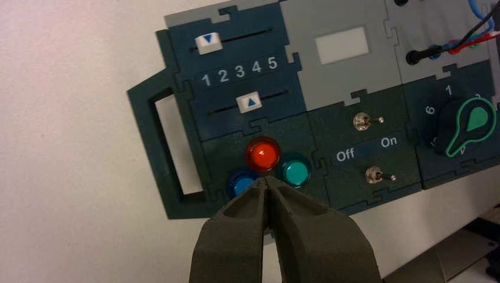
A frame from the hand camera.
dist the red button at pixel x=263, y=155 to the teal button at pixel x=294, y=172?
3.2 cm
How broad is the red button at pixel x=263, y=155?
3.2 cm
Looking at this photo, what's the depth of the green knob at pixel x=469, y=127?
23.3 cm
